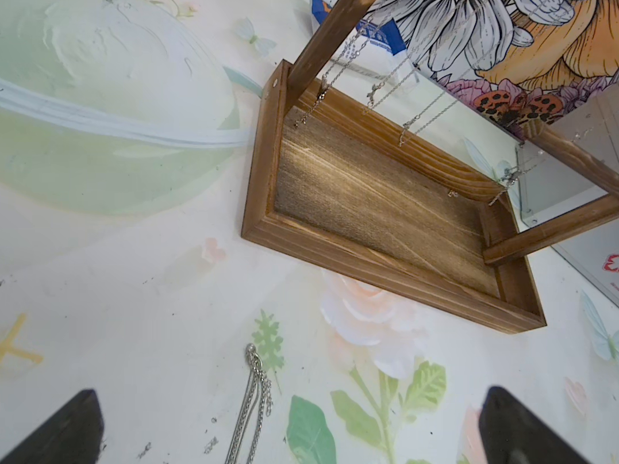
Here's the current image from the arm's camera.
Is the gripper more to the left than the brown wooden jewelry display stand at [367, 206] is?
yes
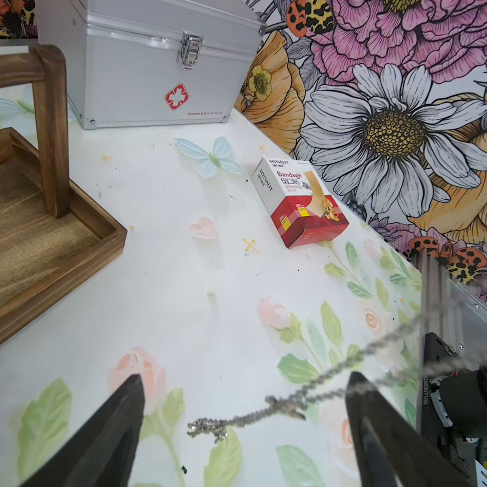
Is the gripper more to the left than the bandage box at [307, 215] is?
yes
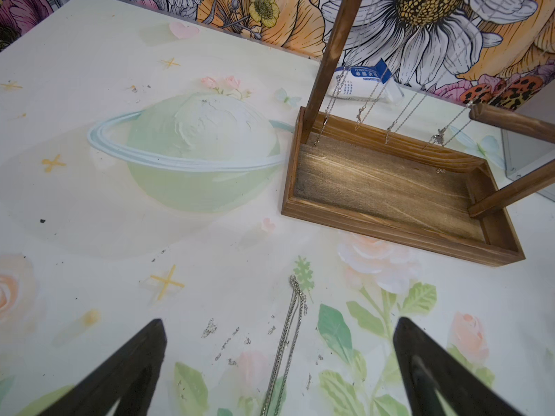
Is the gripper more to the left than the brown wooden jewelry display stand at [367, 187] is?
yes
